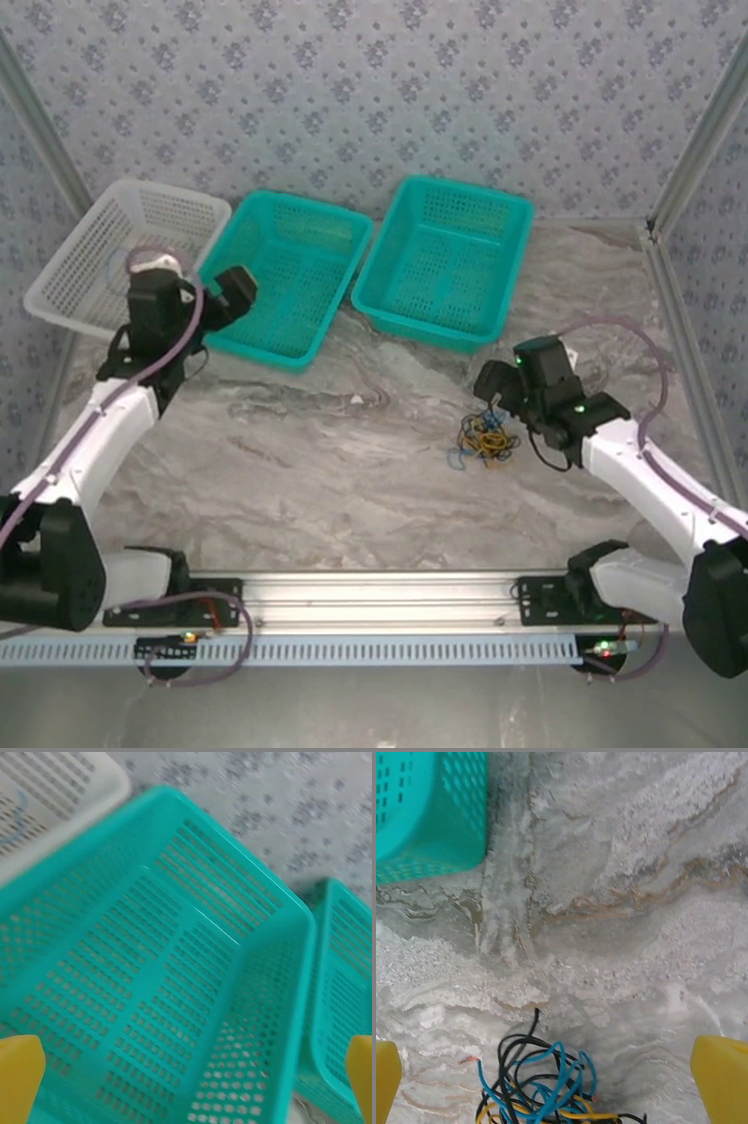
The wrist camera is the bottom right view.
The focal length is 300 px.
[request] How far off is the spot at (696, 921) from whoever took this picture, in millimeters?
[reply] 182 mm
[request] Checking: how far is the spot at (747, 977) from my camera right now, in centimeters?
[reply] 17.1 cm
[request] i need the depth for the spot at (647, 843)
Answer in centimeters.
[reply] 19.6 cm
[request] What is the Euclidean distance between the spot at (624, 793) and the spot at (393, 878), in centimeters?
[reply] 17.6 cm
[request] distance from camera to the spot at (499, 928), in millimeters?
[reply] 216 mm
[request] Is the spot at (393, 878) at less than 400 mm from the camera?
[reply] yes
